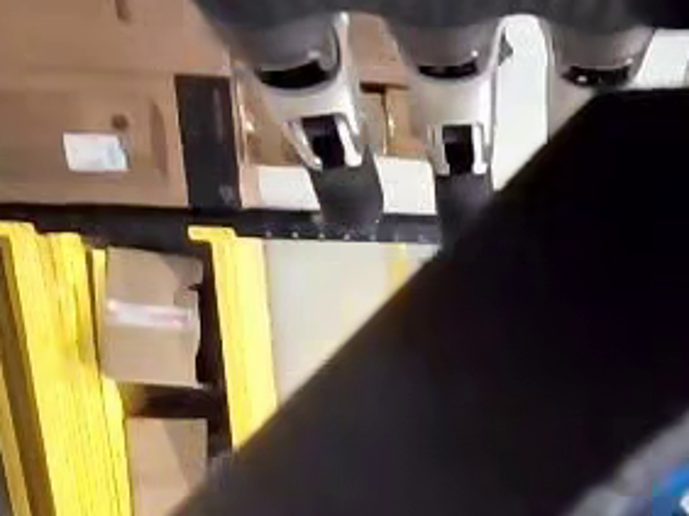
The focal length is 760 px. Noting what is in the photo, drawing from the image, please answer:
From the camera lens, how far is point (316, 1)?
3.84 inches

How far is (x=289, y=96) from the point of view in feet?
0.527

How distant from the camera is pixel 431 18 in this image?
0.097m

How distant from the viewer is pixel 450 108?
0.168 m

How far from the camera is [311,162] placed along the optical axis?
19.2 centimetres

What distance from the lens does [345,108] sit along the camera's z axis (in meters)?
0.176

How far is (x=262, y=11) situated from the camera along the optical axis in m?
0.103
